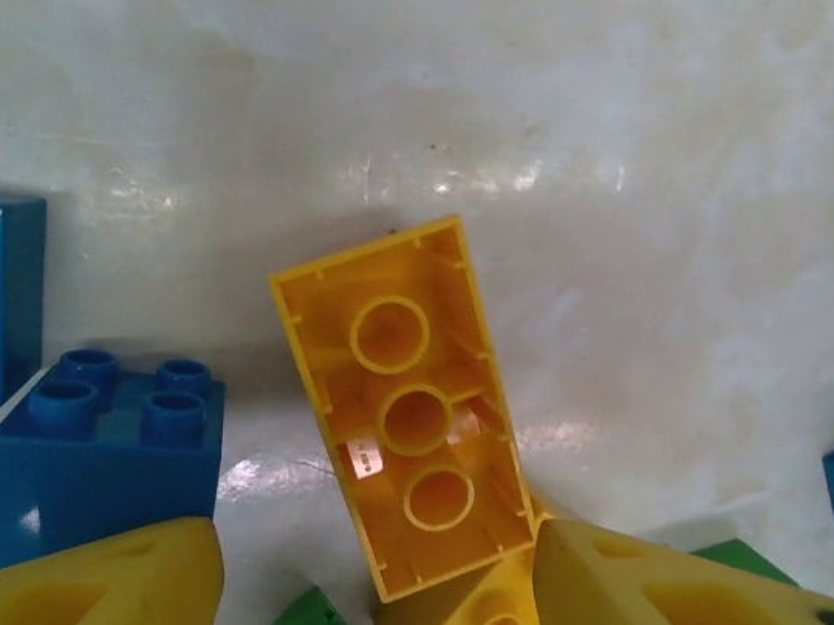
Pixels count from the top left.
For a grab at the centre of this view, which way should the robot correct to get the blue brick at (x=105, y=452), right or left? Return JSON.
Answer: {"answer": "left"}
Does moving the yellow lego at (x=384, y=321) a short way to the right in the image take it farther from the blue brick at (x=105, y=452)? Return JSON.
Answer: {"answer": "yes"}
